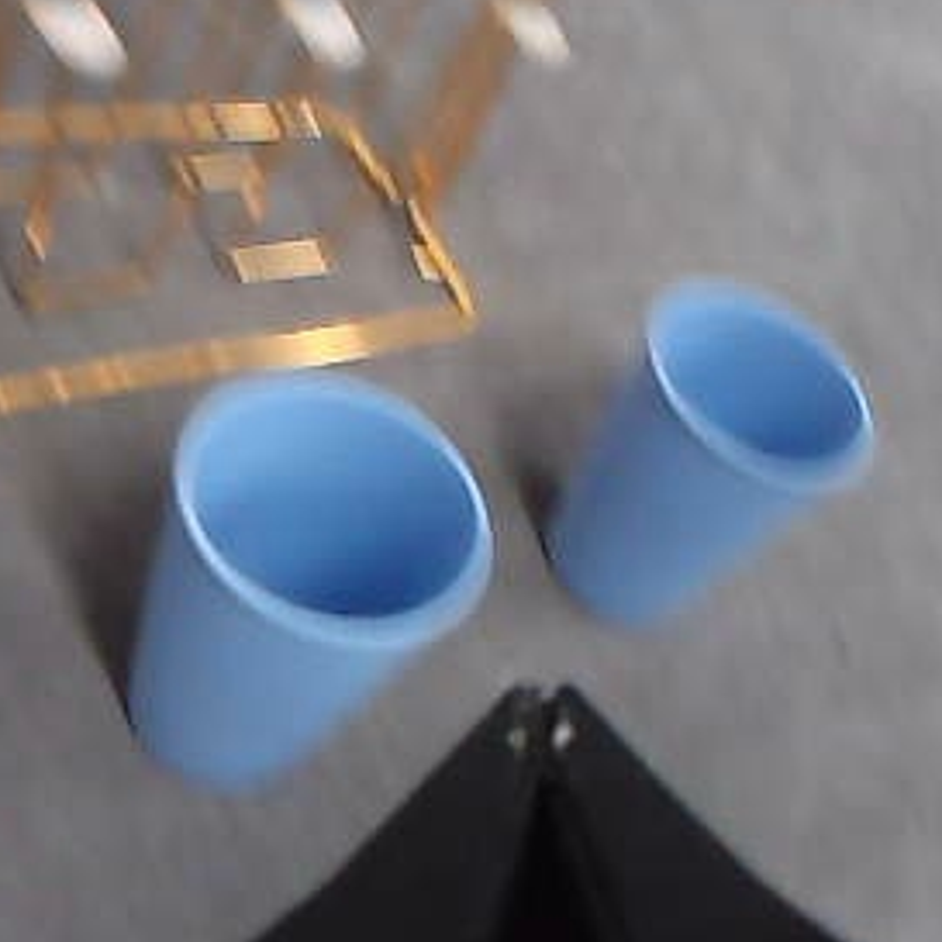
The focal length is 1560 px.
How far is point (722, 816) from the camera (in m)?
0.524
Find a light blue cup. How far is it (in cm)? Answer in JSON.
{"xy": [326, 533], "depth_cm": 45.2}
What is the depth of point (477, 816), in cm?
10.5
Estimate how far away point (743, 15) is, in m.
0.901
